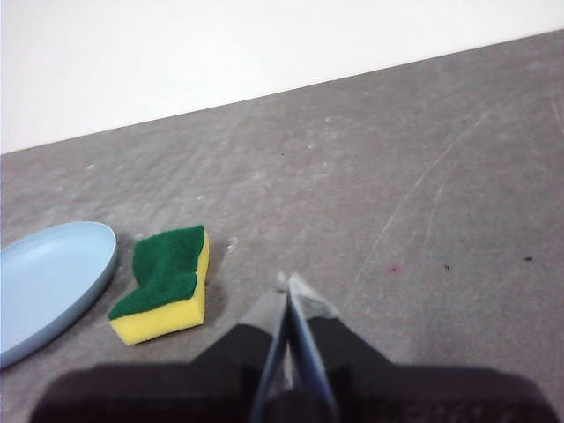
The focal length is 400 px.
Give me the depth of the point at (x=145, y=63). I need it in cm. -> 78.9
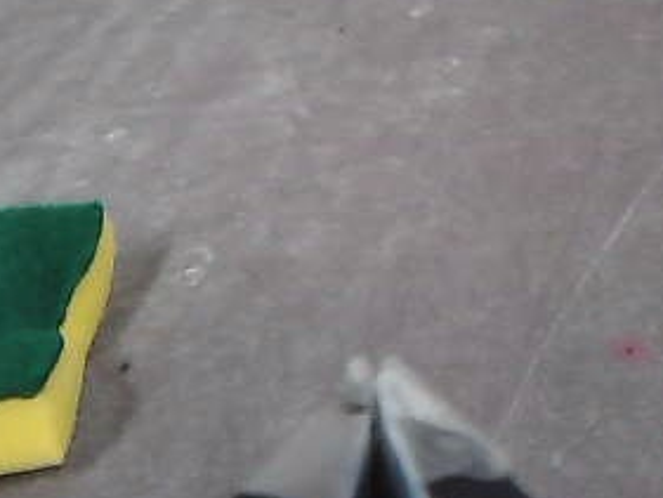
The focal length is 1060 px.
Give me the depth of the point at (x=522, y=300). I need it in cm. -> 33.1
